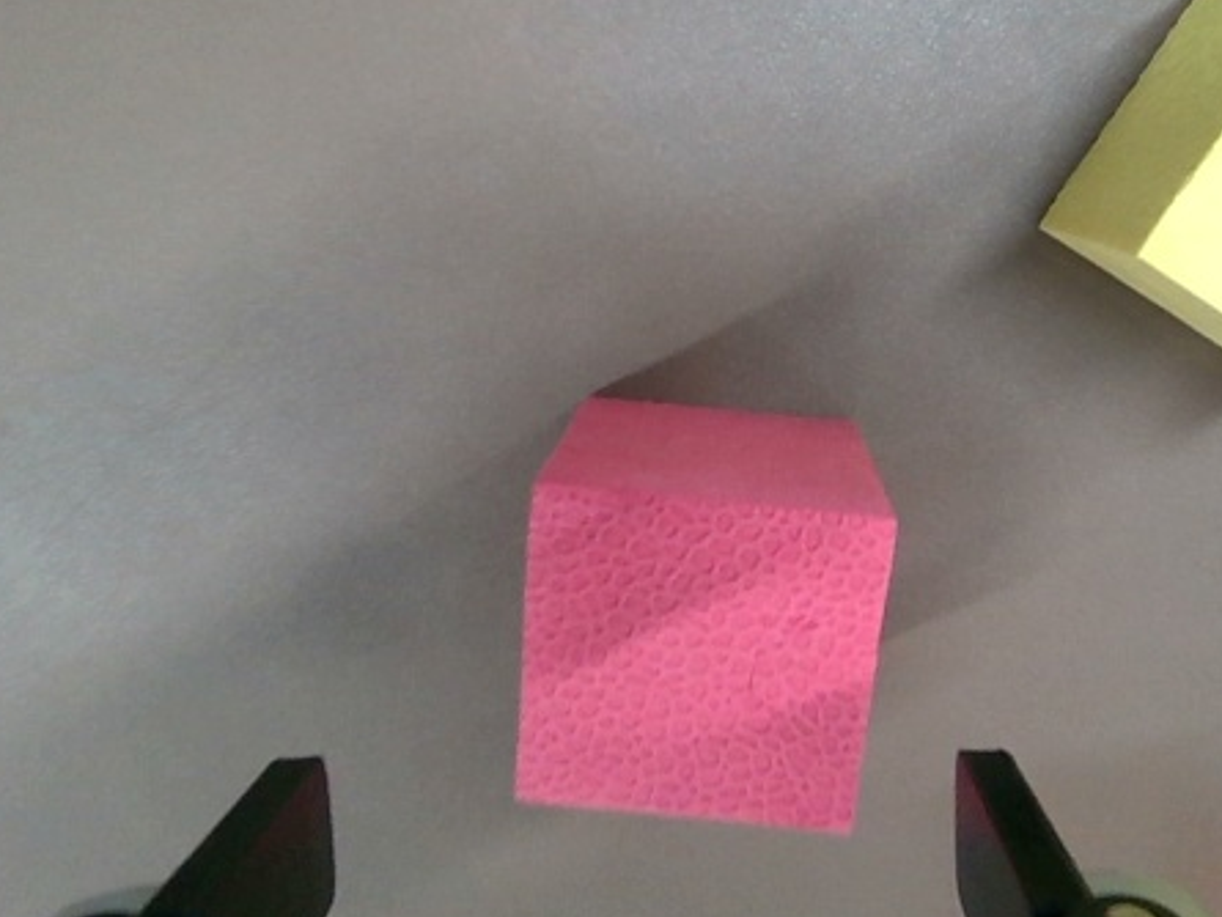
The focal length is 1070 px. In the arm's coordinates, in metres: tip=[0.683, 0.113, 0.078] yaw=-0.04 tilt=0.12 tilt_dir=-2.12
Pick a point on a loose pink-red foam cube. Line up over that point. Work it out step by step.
Loose pink-red foam cube: pixel (701, 616)
Going straight down, the gripper lands at: (656, 716)
Gap right in the image ~ 0.007 m
Gap up in the image ~ 0.018 m
Image right, in the arm's axes = (cos(yaw), sin(yaw)) = (cos(-0.04), sin(-0.04)) = (0.999, -0.040)
Image up, in the arm's axes = (-sin(yaw), cos(yaw)) = (0.040, 0.999)
Move = gap right * image right + gap up * image up = 0.007 * (0.999, -0.040) + 0.018 * (0.040, 0.999) = (0.008, 0.018) m
Target = tip + move = (0.683, 0.113) + (0.008, 0.018) = (0.691, 0.131) m
Length of the move = sqrt(0.008**2 + 0.018**2) = 0.01970 m
Already lined up (within 0.02 m)? 0.01970 < 0.02, so yes
